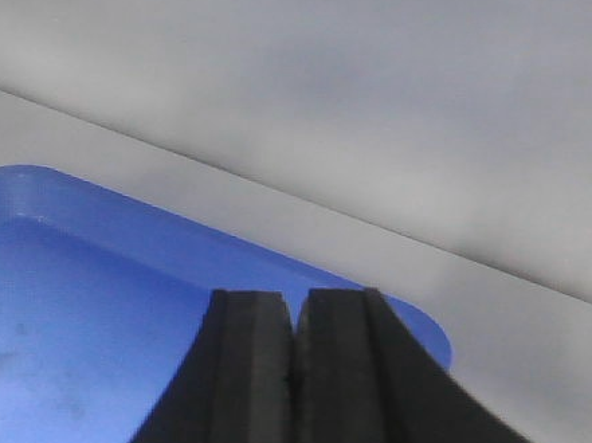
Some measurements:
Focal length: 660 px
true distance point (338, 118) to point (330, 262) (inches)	4.7
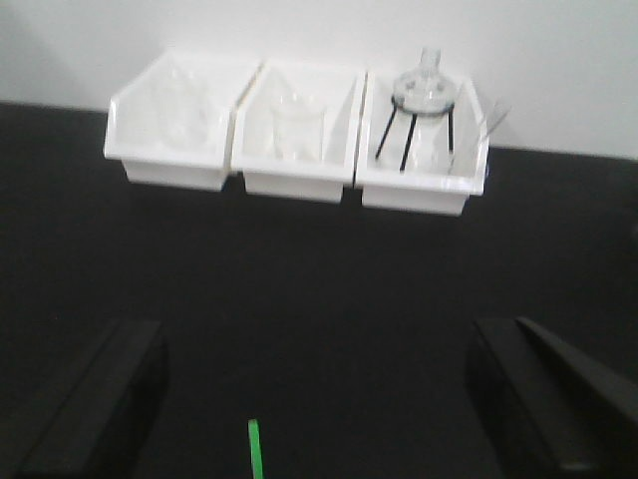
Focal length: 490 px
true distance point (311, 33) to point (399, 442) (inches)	22.6
